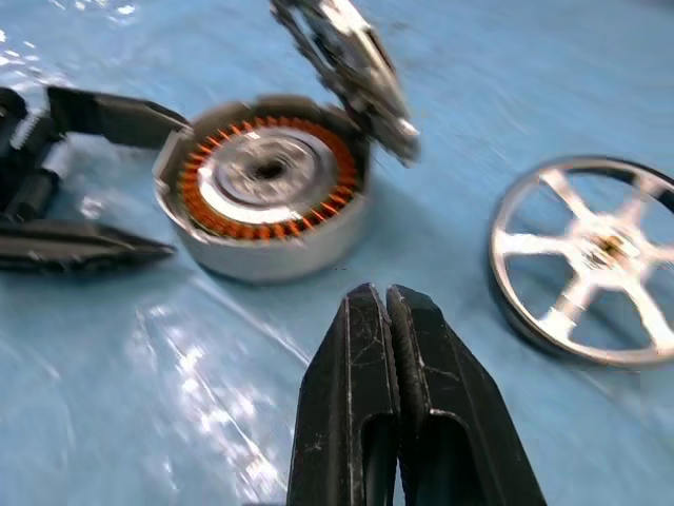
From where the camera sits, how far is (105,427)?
15.3 centimetres

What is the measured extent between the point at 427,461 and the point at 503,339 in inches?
4.65

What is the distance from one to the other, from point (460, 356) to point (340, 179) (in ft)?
0.39

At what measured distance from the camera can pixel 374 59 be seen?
0.446ft

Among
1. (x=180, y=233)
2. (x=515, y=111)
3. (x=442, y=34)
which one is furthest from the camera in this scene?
(x=442, y=34)

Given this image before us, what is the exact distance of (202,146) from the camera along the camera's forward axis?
188mm

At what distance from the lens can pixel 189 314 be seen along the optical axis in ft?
0.59

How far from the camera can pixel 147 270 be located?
0.641 feet

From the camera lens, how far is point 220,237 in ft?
0.54

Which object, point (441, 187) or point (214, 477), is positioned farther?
point (441, 187)

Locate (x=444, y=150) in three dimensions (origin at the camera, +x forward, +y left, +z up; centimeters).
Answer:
(23.5, -6.3, 6.0)

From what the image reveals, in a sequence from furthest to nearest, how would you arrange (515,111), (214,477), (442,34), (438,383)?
1. (442,34)
2. (515,111)
3. (214,477)
4. (438,383)

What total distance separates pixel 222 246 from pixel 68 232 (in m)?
0.07

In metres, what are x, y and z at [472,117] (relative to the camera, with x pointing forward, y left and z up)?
(0.254, -0.085, 0.085)

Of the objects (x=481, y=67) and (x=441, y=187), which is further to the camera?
(x=481, y=67)

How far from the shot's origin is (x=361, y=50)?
0.14 meters

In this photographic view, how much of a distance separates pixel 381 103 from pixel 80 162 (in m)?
0.19

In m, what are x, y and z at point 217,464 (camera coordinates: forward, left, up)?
(0.145, 0.041, -0.074)

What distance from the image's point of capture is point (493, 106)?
0.26 metres

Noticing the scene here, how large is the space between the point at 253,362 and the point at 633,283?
14.7 centimetres

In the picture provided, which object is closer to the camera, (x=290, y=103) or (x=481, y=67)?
(x=290, y=103)

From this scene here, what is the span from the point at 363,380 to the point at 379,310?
0.064 ft

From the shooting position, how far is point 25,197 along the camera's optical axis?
18.9 centimetres
